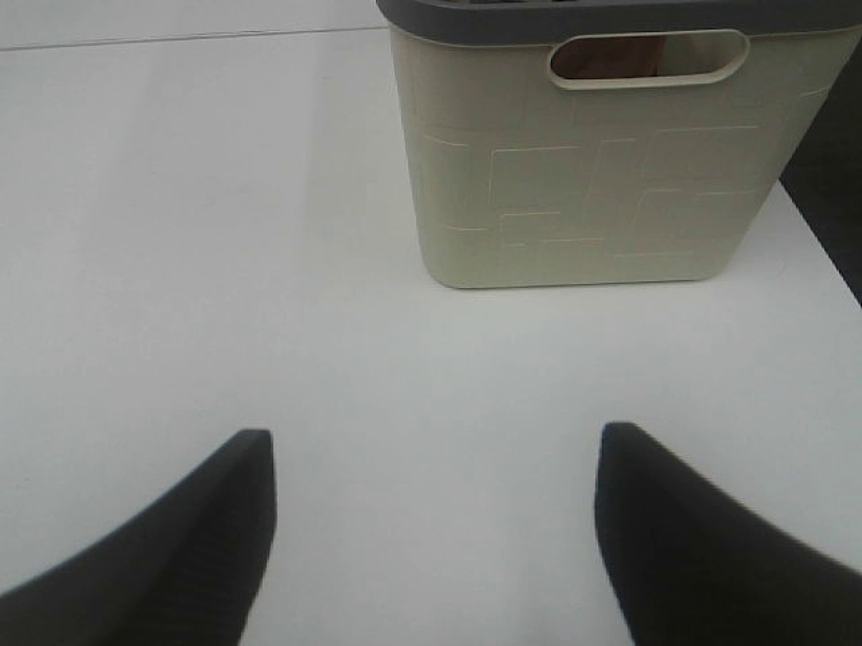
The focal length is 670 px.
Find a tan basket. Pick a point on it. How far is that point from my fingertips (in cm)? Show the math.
Where the fingertips would meet: at (432, 474), depth ≈ 12.0 cm
Tan basket: at (608, 175), depth ≈ 38.3 cm
Forward = object depth - fingertip depth = 38.3 - 12.0 = 26.3 cm
Right of the fingertips ≈ 10.0 cm
Down from the fingertips ≈ -10.2 cm
Total distance = √(forward² + right² + down²) = √(26.3² + 10.0² + (-10.2)²) = 29.9 cm
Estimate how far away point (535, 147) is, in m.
0.365
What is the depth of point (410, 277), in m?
0.481
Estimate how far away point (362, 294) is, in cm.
47.1
